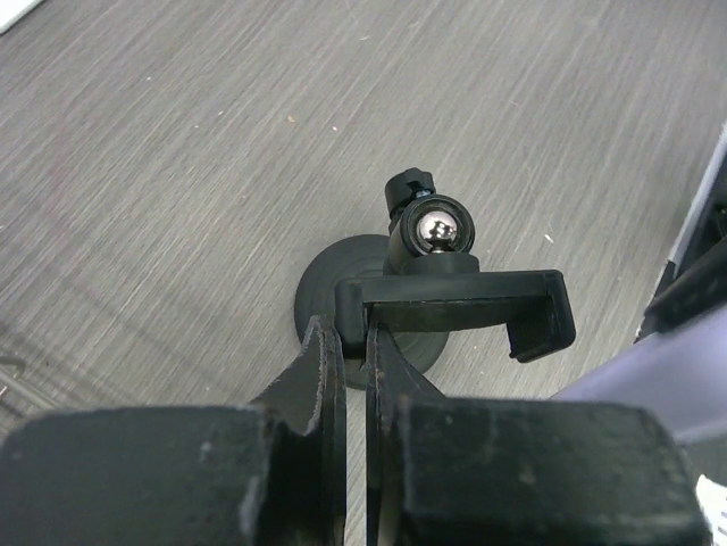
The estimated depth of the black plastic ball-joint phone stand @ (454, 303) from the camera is 13.6 cm.
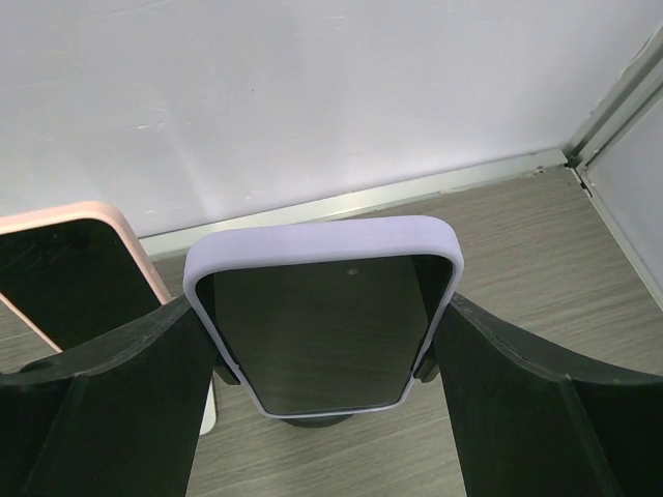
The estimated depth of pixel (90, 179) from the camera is 33.8 cm.
